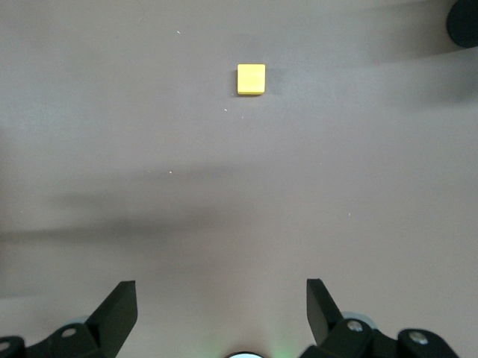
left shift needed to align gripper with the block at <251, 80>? no
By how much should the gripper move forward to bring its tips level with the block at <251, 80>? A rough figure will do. 15 in
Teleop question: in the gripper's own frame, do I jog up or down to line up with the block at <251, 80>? up
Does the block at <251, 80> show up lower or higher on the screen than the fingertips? higher
